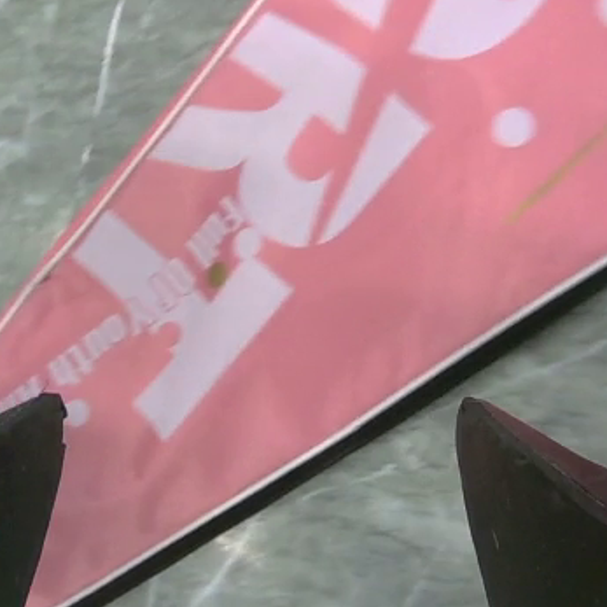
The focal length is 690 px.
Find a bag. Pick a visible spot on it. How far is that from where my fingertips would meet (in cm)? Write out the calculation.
Where the fingertips would meet: pixel (256, 416), depth ≈ 14.9 cm
Bag: pixel (408, 177), depth ≈ 27.7 cm
Forward = object depth − fingertip depth = 27.7 − 14.9 = 12.8 cm
Right of the fingertips ≈ 5.7 cm
Down from the fingertips ≈ -8.0 cm
Straight-line distance = √(forward² + right² + down²) = √(12.8² + 5.7² + (-8.0)²) = 16.1 cm
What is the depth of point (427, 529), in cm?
29.6
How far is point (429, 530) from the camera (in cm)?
29.6
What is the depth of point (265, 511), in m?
0.31
